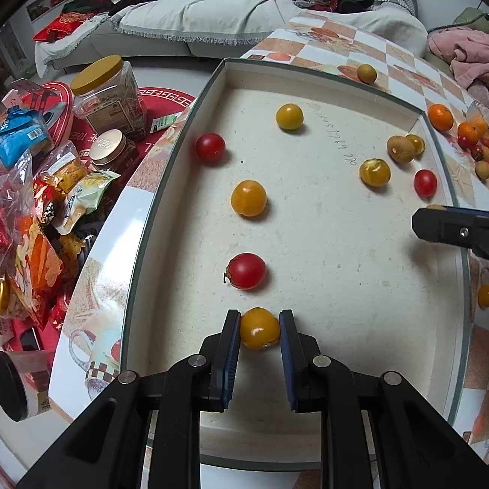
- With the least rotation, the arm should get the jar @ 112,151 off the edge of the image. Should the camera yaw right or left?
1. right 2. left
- 1.
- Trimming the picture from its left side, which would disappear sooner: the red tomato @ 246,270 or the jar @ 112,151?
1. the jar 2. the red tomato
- 1.
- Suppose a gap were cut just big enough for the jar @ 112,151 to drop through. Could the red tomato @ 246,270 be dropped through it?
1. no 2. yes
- 2.
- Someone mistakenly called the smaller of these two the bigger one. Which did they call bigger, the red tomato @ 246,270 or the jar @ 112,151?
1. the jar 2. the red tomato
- 2.
